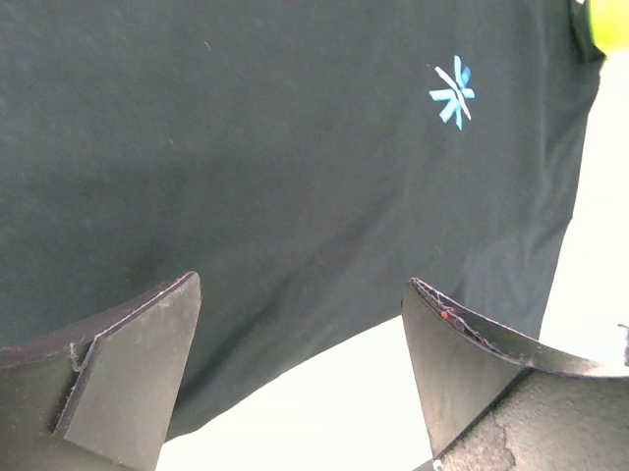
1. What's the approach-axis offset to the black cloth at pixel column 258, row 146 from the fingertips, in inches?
4.4in
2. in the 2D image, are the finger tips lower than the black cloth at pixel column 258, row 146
yes
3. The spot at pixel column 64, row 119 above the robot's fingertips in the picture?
yes
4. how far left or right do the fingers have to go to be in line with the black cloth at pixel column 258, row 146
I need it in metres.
left: 0.029m
